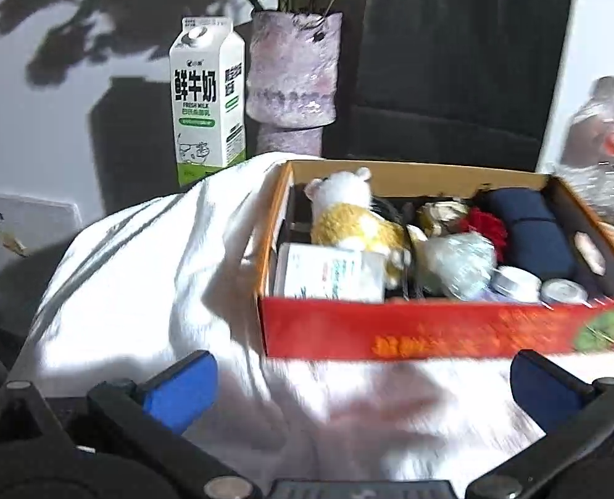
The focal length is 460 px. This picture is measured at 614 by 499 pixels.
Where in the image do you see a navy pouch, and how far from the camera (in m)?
(534, 232), 0.412 m

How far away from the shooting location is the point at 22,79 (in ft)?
2.44

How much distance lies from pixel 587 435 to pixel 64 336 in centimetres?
35.9

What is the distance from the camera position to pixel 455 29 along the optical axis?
18.59 inches

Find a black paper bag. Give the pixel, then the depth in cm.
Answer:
[463,62], 48.8 cm

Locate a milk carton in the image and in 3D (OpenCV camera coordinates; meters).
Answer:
[207,99], at (-0.121, -0.174, 0.516)

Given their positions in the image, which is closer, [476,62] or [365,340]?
[365,340]

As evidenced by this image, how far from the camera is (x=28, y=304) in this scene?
109.7 cm

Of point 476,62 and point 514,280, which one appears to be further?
point 476,62

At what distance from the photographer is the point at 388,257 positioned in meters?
0.36

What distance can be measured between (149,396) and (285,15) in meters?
0.49

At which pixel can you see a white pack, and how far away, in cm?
(330, 272), 33.4 cm

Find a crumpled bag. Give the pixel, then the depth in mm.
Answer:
(456, 260), 345 mm

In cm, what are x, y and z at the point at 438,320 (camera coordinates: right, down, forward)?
(9.3, 5.2, 31.8)

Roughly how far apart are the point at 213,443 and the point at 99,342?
4.85 inches

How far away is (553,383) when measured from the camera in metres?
0.10

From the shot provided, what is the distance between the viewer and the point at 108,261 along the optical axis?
1.222 feet

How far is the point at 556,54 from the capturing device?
44.0 centimetres

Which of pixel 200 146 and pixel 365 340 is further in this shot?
pixel 200 146

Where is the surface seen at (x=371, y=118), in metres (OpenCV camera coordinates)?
(0.076, -0.160, 0.545)

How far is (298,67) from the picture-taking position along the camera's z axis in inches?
20.44

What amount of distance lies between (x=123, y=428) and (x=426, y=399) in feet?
0.94
